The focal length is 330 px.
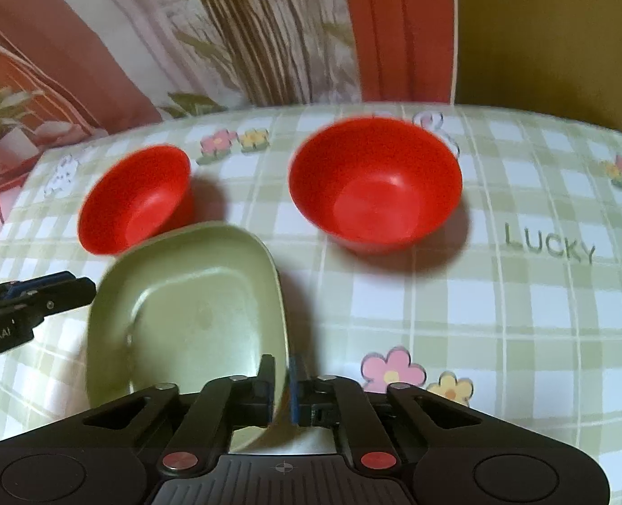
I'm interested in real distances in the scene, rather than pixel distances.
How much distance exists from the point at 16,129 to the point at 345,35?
0.544 meters

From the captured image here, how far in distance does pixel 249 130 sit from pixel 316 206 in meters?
0.154

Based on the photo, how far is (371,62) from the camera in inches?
12.69

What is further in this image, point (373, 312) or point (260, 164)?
point (260, 164)

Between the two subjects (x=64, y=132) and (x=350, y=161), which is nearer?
(x=350, y=161)

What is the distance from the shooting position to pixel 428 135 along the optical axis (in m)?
0.229

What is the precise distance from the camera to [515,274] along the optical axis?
0.712 ft

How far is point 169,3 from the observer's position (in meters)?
0.264

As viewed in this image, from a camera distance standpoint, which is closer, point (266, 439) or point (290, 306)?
point (266, 439)

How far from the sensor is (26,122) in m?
0.383

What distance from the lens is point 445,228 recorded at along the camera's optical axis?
245 mm

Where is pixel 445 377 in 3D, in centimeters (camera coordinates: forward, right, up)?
(19.3, 8.7, -7.8)

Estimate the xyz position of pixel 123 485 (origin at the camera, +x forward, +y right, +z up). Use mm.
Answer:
(40, -31, -39)

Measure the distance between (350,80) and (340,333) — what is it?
0.942 feet

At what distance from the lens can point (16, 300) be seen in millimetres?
130

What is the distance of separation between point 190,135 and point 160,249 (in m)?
0.211

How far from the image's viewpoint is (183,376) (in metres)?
0.191
